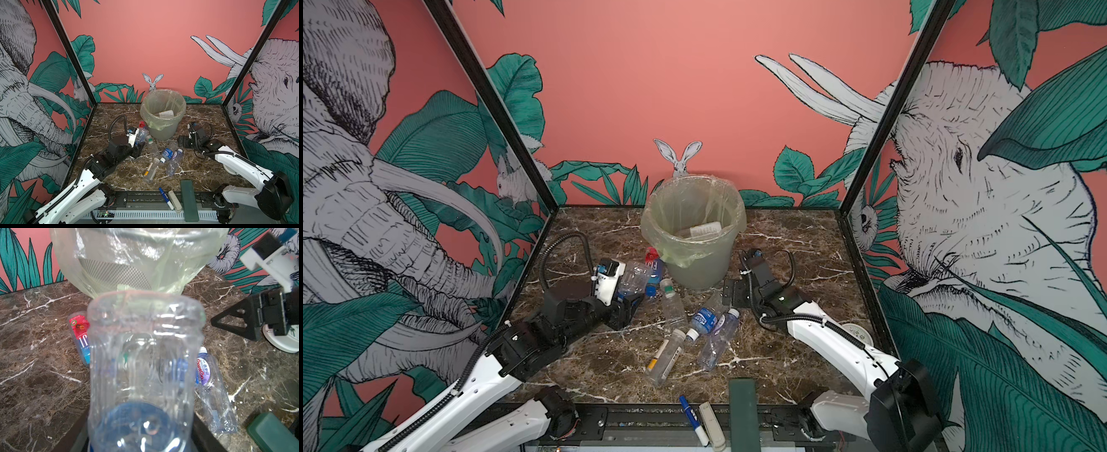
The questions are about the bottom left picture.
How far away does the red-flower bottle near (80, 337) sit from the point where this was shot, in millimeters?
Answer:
300
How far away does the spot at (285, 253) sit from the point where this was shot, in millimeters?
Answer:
214
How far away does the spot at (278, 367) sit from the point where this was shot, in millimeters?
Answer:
446
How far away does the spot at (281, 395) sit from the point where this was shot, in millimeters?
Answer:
398
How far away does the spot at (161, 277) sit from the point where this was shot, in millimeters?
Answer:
167
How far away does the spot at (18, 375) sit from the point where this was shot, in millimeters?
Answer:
290
